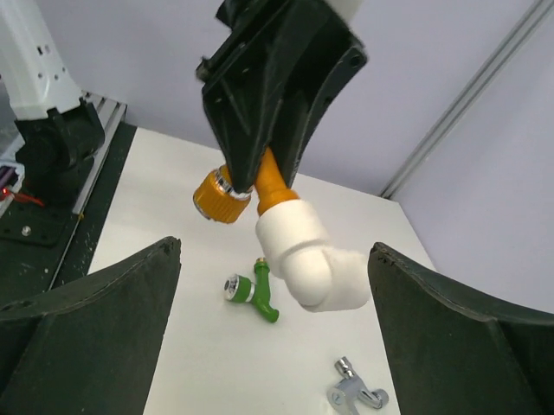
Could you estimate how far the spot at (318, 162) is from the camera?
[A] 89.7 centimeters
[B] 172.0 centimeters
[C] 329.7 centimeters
A
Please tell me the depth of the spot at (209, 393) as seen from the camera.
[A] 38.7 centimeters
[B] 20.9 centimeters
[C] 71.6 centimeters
A
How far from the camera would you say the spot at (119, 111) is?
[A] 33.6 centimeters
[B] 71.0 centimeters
B
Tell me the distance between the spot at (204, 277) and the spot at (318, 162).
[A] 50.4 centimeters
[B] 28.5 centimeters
A
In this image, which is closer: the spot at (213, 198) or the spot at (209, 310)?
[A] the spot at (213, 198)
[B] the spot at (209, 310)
A
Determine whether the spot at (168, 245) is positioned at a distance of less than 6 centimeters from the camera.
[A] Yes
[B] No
B
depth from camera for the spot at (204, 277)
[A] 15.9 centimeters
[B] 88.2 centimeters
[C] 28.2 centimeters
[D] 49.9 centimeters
D
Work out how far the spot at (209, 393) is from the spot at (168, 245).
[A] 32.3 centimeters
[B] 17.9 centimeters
A
